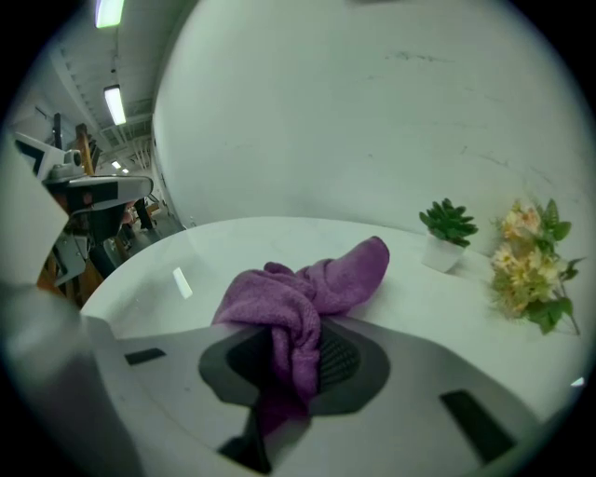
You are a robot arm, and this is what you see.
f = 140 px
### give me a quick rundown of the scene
A wrist or gripper camera looks over a white round-edged table against a pale wall, with a purple cloth bunched up at the gripper. A small potted plant and some artificial-looking flowers are on the right. On the left, the view opens to a room with ceiling lights and some equipment.

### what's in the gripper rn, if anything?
a purple cloth

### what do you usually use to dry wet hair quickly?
a hair dryer

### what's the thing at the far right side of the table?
It's a bunch of pale yellow and peach flowers with green leaves.

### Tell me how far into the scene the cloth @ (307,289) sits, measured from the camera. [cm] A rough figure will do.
10 centimetres

